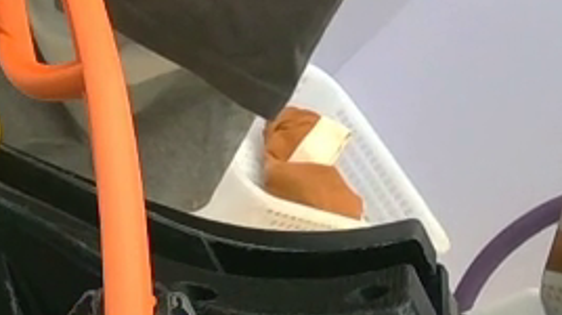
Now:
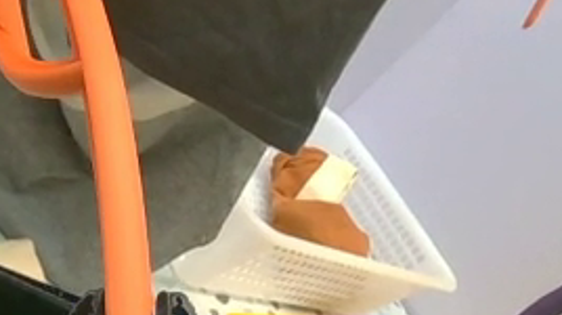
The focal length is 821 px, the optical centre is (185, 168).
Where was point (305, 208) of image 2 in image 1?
[297, 171]
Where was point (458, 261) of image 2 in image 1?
[450, 222]
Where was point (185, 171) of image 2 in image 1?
[176, 135]
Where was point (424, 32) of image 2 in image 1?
out of view
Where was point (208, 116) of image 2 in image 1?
[196, 82]
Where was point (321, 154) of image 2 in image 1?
[314, 116]
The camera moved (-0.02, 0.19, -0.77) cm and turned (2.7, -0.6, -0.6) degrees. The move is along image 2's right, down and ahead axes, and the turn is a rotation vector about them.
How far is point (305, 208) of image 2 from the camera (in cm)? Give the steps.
In image 1: (297, 171)
Lens distortion: small
Without the rotation = (297, 171) rotated by (-2.7, 0.6, 0.6) degrees = (306, 211)
Parallax in y = 211 - 208 = 3 px, too small to triangulate
Depth: about 83.6 cm
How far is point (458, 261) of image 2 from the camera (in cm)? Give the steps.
In image 1: (450, 222)
Lens distortion: small
Without the rotation = (450, 222) rotated by (-2.7, 0.6, 0.6) degrees = (460, 264)
Parallax in y = 264 - 261 = 3 px, too small to triangulate
Depth: about 95.7 cm
